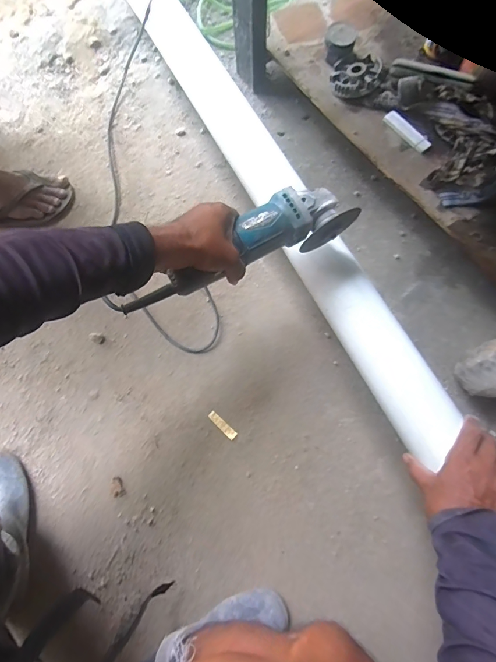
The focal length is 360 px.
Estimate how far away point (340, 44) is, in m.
0.689
